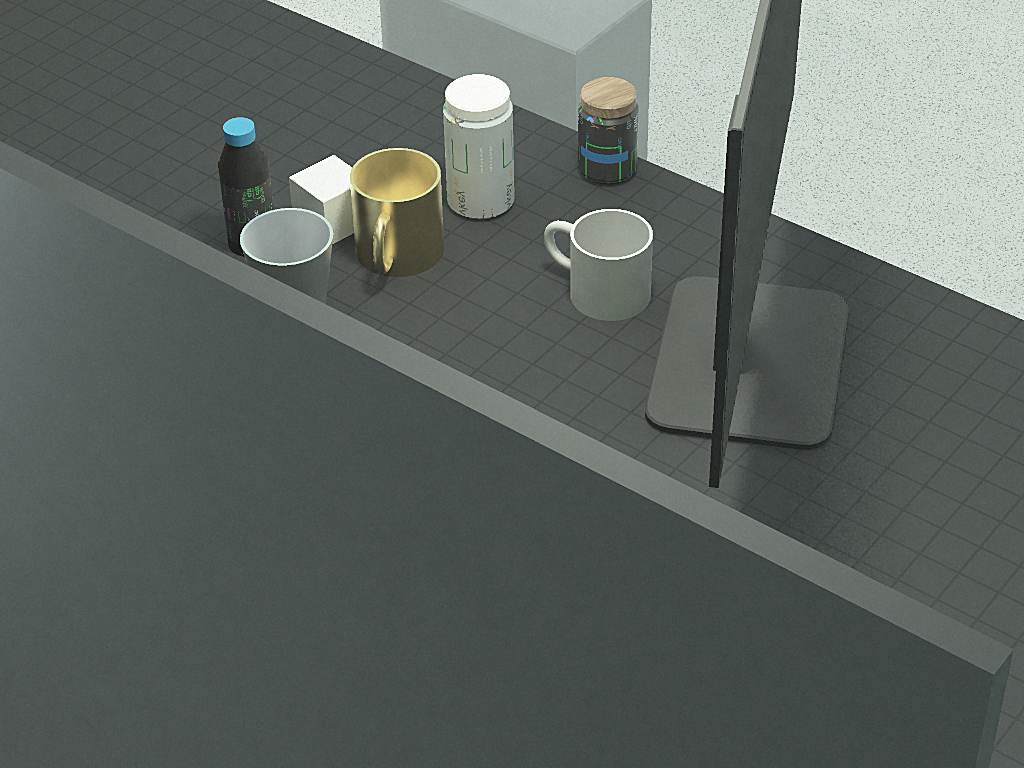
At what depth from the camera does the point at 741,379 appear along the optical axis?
200.4 cm

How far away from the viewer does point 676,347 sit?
2.04m

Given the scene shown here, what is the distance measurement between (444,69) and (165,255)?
2352 millimetres

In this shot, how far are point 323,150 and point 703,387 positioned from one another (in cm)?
54.4

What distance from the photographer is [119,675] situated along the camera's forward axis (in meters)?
1.67

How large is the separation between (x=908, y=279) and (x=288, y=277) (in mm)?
604

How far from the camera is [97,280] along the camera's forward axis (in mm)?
1361

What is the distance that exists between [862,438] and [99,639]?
2.340 feet

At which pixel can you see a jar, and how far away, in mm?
[479,146], 2139 mm

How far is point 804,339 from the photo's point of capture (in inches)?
80.48

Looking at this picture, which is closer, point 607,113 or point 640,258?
point 640,258

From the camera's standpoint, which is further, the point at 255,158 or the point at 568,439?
the point at 255,158

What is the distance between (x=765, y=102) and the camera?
1.73m

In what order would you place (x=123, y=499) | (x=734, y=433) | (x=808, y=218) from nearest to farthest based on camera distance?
(x=123, y=499)
(x=734, y=433)
(x=808, y=218)

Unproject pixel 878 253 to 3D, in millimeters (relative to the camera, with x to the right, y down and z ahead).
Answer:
(605, -215, 3585)

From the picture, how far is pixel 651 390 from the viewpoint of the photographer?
1.99 meters

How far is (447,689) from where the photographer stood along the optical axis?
1.37m

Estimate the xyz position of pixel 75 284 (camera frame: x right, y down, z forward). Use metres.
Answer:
(-0.277, -0.063, 1.381)

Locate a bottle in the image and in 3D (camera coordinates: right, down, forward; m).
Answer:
(243, 179), at (-0.260, -0.198, 2.103)
